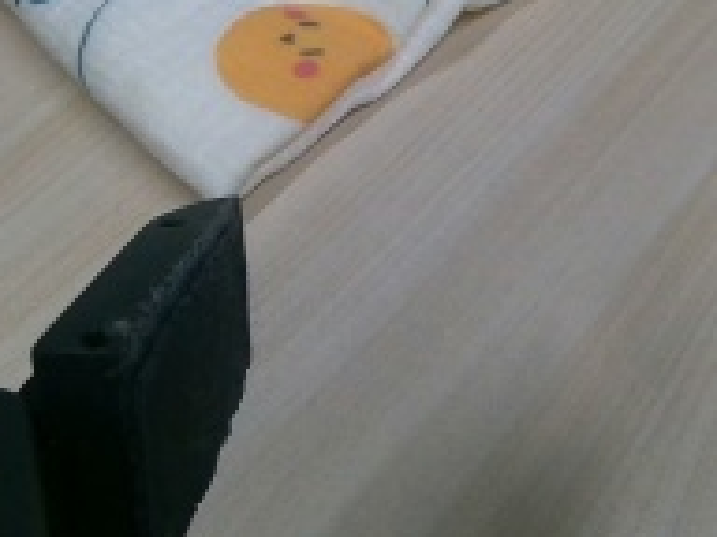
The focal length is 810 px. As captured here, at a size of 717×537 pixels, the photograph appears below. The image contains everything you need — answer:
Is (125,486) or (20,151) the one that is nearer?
(125,486)

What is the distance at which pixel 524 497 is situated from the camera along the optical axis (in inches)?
5.30

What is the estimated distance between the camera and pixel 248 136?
16.1cm

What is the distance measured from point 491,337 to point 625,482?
3.4 cm

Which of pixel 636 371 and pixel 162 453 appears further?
pixel 636 371

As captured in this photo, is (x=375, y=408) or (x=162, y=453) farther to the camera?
(x=375, y=408)

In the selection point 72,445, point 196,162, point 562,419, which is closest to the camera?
point 72,445

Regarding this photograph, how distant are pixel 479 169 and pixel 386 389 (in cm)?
5.1

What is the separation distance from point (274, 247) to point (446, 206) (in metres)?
0.04

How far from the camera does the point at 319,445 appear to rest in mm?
141

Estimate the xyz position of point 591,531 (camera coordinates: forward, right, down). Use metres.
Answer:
(0.131, 0.038, 0.042)

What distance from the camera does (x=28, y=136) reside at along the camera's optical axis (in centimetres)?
17.7

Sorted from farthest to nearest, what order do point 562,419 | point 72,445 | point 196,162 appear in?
point 196,162 > point 562,419 > point 72,445

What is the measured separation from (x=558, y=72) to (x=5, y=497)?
14.8 cm

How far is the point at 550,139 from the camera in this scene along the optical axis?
16.8cm

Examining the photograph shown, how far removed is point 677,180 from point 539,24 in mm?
51

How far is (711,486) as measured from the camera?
0.436 feet

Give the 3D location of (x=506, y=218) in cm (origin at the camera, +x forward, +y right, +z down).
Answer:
(16.0, 3.0, -1.0)

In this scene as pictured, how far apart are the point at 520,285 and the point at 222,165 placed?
0.204 feet

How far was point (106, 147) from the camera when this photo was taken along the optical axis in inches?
6.85

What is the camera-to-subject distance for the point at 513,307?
0.15 metres

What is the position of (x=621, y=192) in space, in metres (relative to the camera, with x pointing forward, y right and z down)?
(0.161, 0.054, -0.016)

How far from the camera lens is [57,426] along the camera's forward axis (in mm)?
71
